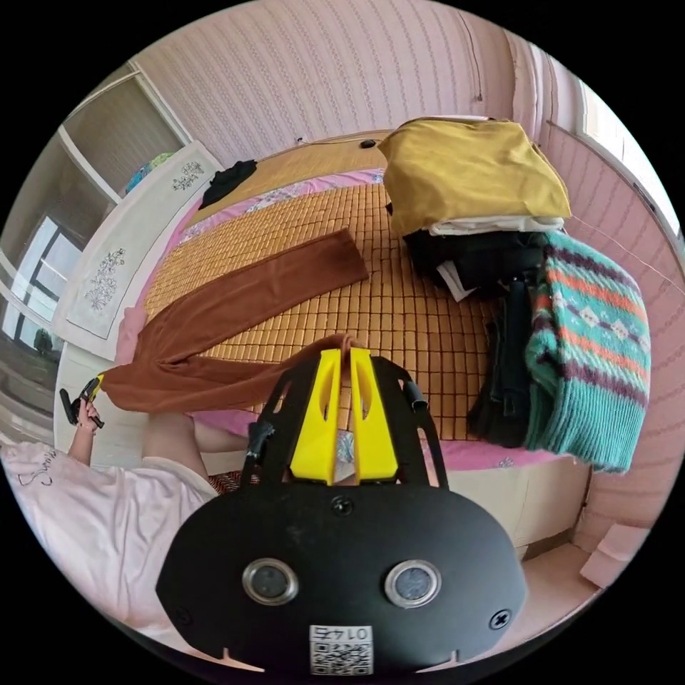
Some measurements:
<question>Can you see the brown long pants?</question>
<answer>yes</answer>
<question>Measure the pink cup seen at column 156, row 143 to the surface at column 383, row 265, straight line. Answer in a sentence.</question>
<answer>The camera can't see the pink cup from here.</answer>
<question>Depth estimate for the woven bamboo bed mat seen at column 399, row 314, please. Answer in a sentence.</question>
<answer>It's roughly 42.9 cm from the lens.</answer>
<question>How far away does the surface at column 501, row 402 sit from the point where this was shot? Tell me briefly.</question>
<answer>About 26.8 cm from the camera.</answer>
